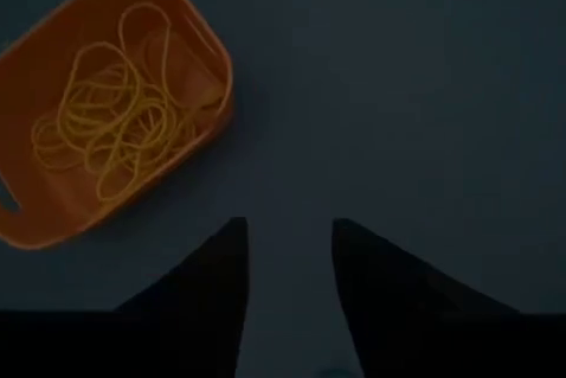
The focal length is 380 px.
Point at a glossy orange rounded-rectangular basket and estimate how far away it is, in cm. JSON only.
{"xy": [11, 94], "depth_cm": 22.8}
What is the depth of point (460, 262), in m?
0.23
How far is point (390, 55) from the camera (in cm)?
24.6
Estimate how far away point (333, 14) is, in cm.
25.3
